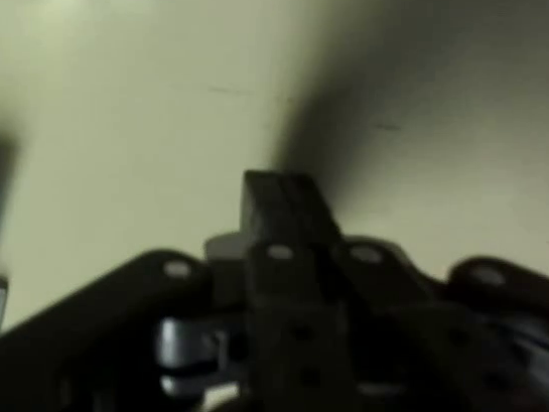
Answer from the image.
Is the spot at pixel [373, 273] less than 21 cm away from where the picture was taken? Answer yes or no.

yes

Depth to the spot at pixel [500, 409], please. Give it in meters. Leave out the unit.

0.092

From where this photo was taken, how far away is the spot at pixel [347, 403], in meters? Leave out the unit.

0.091

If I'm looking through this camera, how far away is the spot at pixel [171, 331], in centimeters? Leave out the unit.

11.9

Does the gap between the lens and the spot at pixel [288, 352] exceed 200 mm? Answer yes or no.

no

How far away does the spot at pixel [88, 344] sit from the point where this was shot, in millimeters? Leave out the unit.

104

